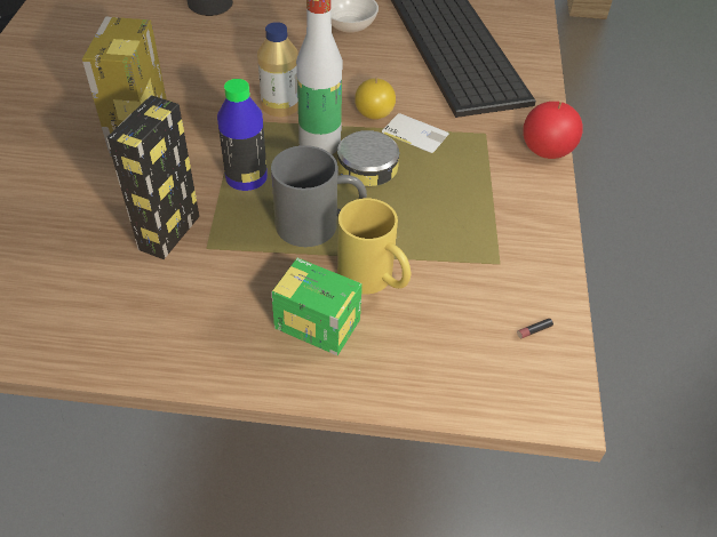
(1) How far apart, point to point, are point (355, 25) and point (44, 429)? Use inches. Tell me briefly.
Solution: Straight line: 46.2 inches.
(2) How far away from the viewer does the mug near (311, 206) sit? Use inches. Answer in a sentence.
Solution: It's about 35.3 inches away.
(3) Give me the range from the camera to point (582, 267). Use inches. Tell me briefly.
Solution: 37.1 inches.
(4) What's the straight distance from point (582, 267) over to the battery near (534, 328)? Use inches. Tell me briefly.
Solution: Roughly 5.1 inches in a straight line.
(5) What depth would a depth sensor at the camera report for point (344, 189)? Use inches. Tell me briefly.
Solution: Around 40.2 inches.
